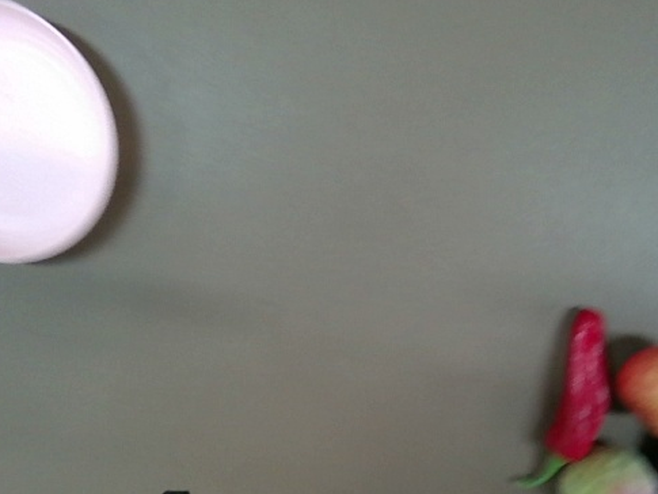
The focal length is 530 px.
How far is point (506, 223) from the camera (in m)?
0.447
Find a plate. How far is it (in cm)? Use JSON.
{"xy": [30, 151], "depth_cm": 42.7}
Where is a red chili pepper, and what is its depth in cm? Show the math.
Position in the image: (585, 403)
Opposite edges: (552, 476), (604, 326)
Apparent size = sqrt((604 - 552)**2 + (476 - 326)**2) = 159 px
Physical size ~ 14.4 cm
Distance from the camera = focal length * physical size / apparent size = 530 * 14.4 / 159 = 48.0 cm
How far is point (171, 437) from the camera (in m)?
0.491
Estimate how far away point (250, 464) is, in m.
0.497
